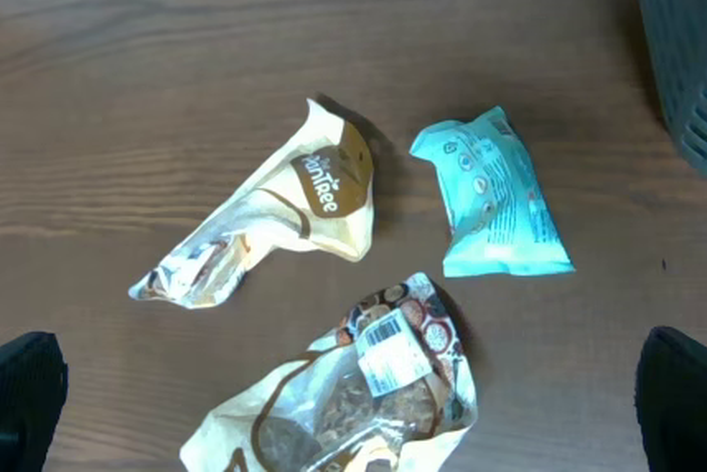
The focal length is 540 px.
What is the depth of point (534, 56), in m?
0.406
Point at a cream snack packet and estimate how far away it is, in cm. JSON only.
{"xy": [297, 208], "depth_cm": 37.8}
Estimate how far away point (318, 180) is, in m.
0.390
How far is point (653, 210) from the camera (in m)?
0.345
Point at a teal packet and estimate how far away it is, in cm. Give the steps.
Pixel: (505, 235)
Opposite edges: (468, 123), (509, 273)
Apparent span = sqrt((509 - 468)^2 + (273 - 123)^2) = 156 px
Actual span: about 10.2 cm
Depth = focal length * actual span / apparent span = 540 * 10.2 / 156 = 35.3 cm
